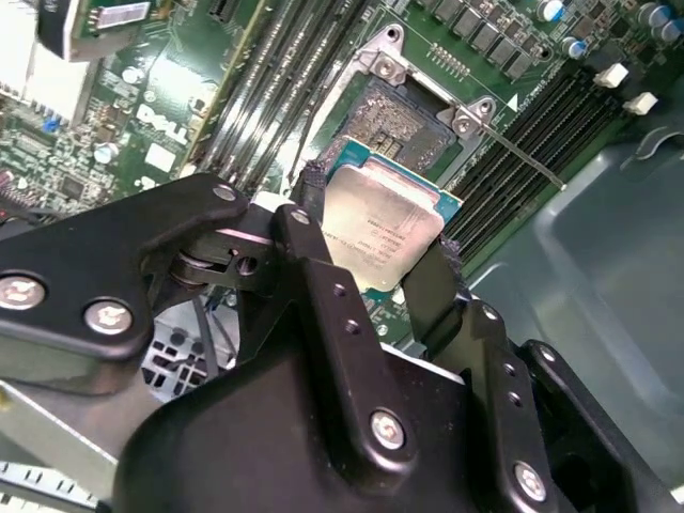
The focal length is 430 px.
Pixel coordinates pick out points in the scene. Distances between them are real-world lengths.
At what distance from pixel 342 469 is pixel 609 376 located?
0.138 metres

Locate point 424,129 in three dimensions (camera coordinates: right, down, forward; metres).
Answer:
(0.042, -0.061, 0.208)

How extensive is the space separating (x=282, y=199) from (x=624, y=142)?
180mm

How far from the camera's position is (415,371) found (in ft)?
0.288

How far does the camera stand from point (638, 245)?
17.3 centimetres

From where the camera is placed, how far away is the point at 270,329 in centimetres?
9.2

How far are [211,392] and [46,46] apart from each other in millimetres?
136

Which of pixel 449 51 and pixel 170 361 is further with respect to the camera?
pixel 170 361

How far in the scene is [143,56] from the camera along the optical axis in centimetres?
19.6

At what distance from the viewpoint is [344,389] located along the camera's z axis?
0.211ft

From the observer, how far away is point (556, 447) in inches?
3.82

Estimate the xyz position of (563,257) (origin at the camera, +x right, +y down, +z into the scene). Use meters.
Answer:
(0.108, 0.001, 0.204)

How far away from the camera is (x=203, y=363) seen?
30.8cm

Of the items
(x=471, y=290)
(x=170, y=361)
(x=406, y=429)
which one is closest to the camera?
(x=406, y=429)

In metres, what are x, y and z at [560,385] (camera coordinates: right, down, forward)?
(0.054, 0.032, 0.103)

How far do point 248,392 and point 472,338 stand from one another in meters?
0.064

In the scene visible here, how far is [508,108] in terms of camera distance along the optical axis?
20.2cm

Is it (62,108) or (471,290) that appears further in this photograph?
(471,290)

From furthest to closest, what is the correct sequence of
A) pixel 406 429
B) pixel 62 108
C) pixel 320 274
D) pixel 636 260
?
pixel 62 108
pixel 636 260
pixel 320 274
pixel 406 429

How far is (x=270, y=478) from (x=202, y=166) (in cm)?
18.8

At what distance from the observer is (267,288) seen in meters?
0.110

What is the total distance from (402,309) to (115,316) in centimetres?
22.8

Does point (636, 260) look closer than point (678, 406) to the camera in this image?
No
